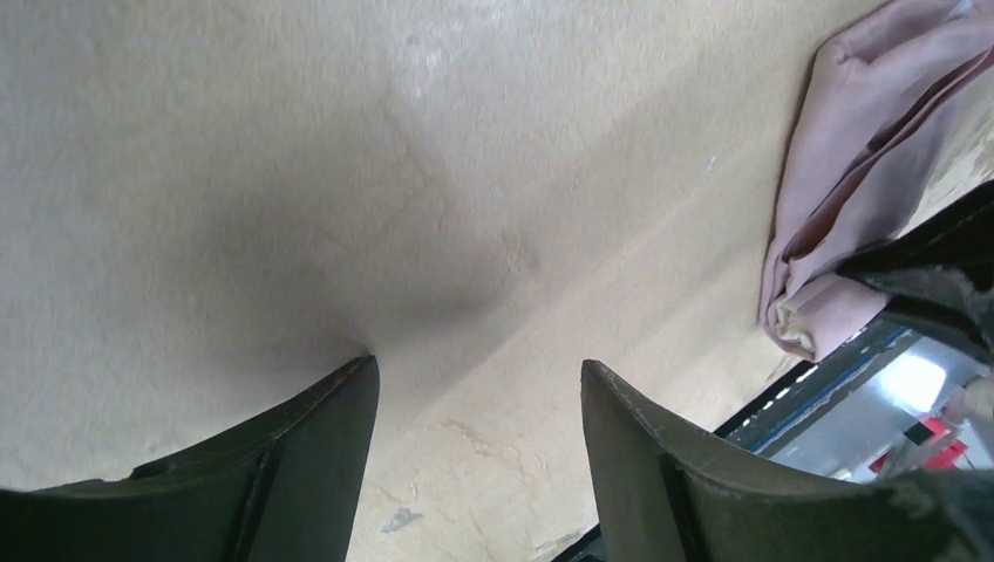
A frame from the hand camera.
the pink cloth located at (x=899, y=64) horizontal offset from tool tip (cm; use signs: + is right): 14.2
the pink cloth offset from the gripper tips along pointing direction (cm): 8.8
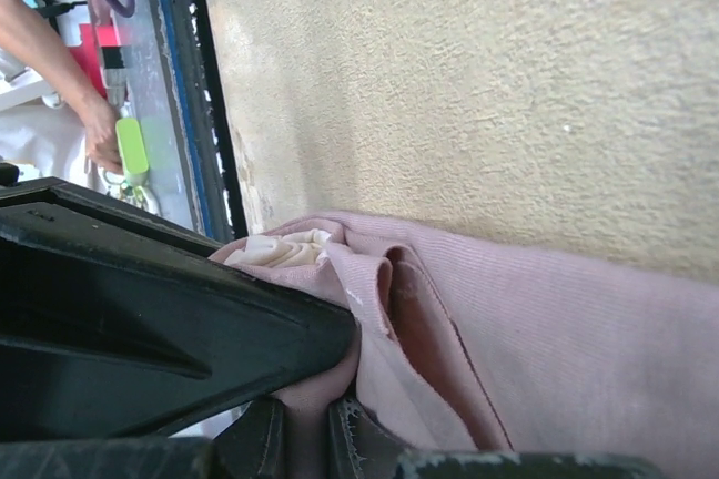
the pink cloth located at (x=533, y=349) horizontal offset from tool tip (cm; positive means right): 3.3
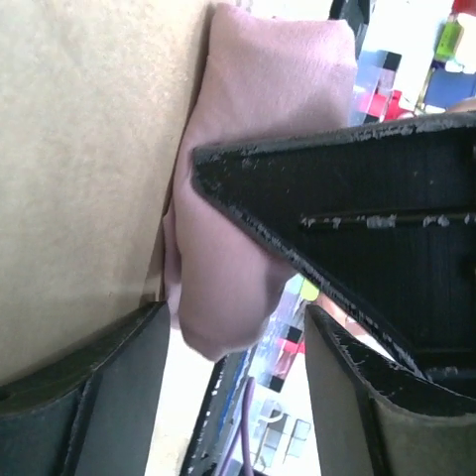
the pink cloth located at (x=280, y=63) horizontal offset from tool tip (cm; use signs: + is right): 1.4
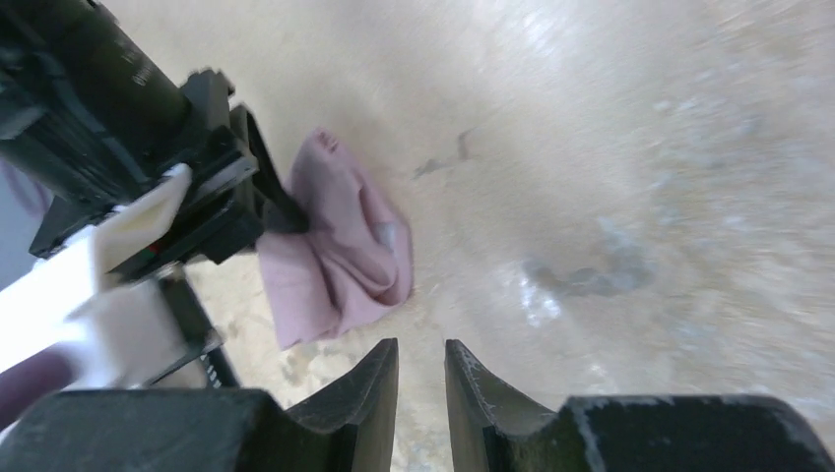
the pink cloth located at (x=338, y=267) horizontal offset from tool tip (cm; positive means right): -4.5
